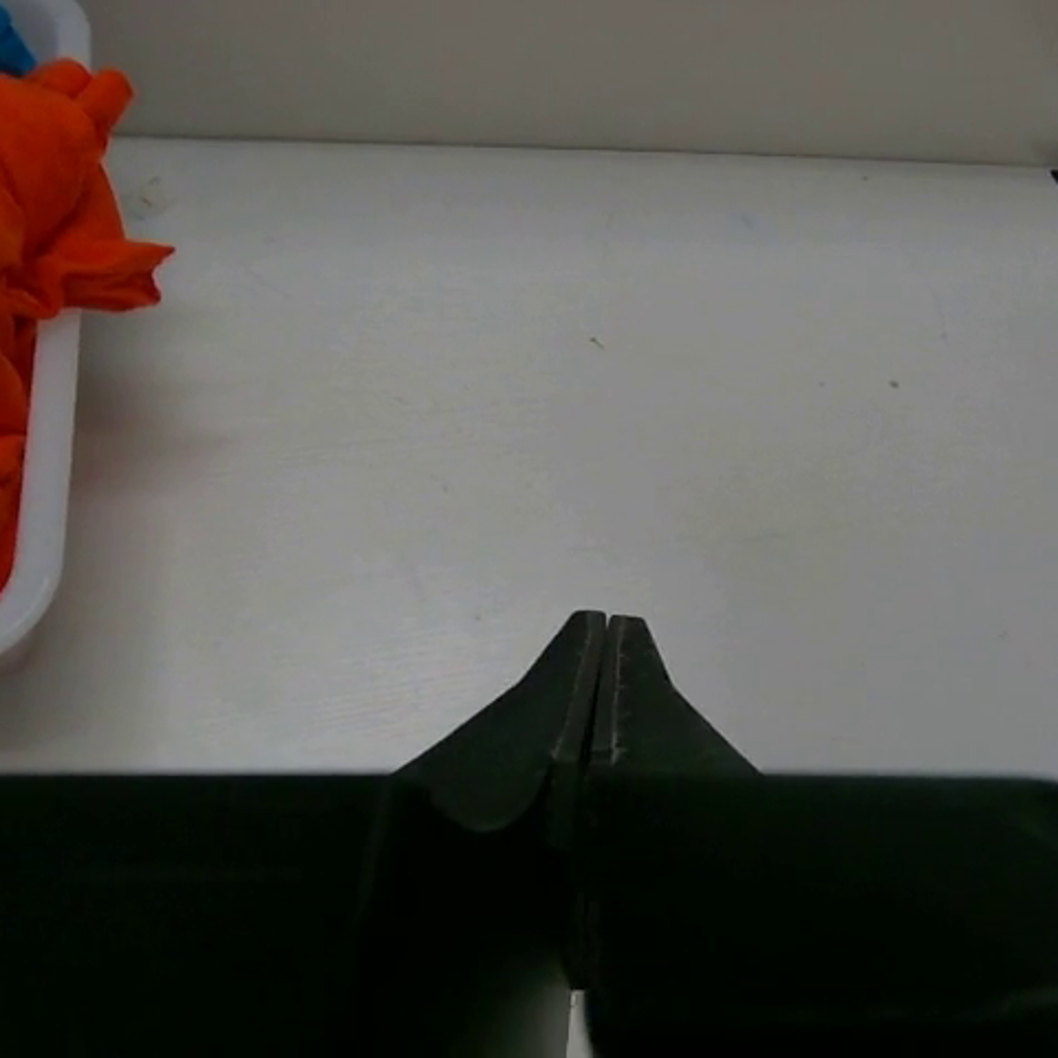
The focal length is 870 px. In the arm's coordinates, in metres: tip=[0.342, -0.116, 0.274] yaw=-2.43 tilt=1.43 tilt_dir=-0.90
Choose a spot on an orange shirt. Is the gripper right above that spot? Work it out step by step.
Orange shirt: at (16, 243)
Going straight down, the gripper lands at: (449, 876)
Error right in the picture ≈ -0.185 m
Error up in the picture ≈ 0.176 m
Picture right, in the arm's axes = (cos(yaw), sin(yaw)) = (cos(-2.43), sin(-2.43)) = (-0.757, -0.653)
Picture up, in the arm's axes = (-sin(yaw), cos(yaw)) = (0.653, -0.757)
Move = error right × picture right + error up × picture up = -0.185 × (-0.757, -0.653) + 0.176 × (0.653, -0.757) = (0.255, -0.012) m
New position = tip + move = (0.342, -0.116) + (0.255, -0.012) = (0.597, -0.128) m
Length of the move = √(0.255² + (-0.012)²) = 0.255 m
Lined up (within 0.02 m)? 0.255 ≥ 0.02, so no
